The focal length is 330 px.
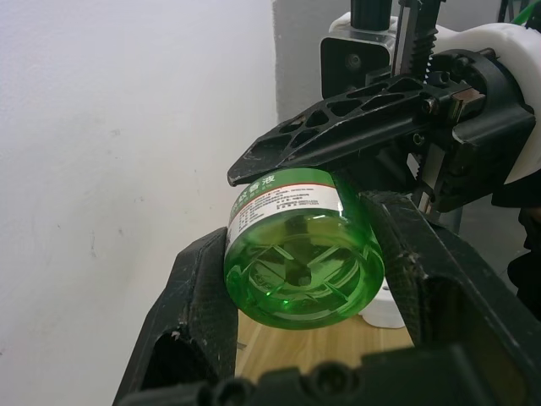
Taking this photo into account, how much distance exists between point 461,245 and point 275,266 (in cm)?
4.4

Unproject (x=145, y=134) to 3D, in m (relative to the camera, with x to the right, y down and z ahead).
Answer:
(-0.137, -0.079, 0.362)

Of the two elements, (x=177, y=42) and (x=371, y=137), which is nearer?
(x=371, y=137)

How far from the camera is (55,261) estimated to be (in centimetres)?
26.8

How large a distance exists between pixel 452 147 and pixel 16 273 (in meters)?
0.284

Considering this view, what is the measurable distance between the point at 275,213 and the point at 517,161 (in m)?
0.101

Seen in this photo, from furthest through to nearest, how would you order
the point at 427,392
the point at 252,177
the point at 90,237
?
the point at 90,237 → the point at 252,177 → the point at 427,392

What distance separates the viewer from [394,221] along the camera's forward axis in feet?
0.256

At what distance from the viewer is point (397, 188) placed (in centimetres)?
13.6

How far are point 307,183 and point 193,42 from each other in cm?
41.7

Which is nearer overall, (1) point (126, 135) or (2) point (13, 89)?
(2) point (13, 89)

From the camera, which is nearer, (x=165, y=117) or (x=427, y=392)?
(x=427, y=392)

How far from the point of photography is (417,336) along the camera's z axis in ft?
0.223

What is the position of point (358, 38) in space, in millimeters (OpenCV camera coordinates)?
(40, -77, 151)

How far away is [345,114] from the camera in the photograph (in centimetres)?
11.8

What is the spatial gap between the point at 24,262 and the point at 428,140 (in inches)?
10.88

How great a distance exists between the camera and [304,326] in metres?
0.098

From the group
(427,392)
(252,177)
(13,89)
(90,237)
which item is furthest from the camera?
(90,237)

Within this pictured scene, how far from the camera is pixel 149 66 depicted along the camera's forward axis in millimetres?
355

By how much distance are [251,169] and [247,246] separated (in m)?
0.031

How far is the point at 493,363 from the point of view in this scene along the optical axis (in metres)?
0.061

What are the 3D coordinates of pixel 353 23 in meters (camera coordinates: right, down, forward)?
(0.039, -0.087, 0.156)

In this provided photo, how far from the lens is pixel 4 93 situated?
0.696ft
